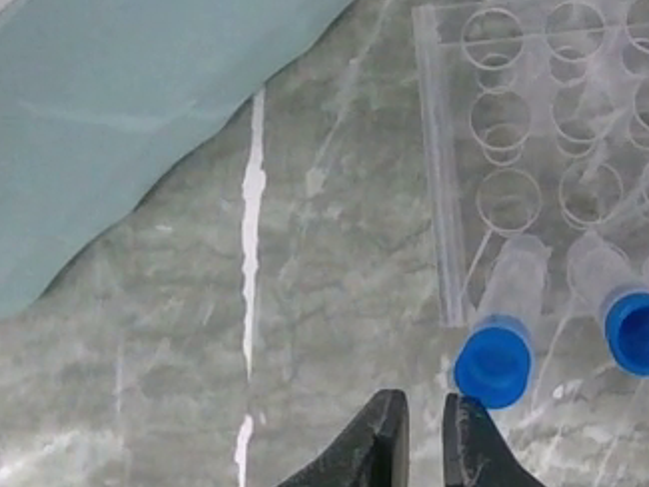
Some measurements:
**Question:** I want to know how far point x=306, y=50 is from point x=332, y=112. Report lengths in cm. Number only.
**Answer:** 1.7

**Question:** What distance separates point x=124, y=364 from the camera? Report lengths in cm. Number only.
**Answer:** 24.7

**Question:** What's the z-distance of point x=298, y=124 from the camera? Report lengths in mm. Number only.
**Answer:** 244

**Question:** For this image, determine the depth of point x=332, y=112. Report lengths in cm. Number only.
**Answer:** 24.2

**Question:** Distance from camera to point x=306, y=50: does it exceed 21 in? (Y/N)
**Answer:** N

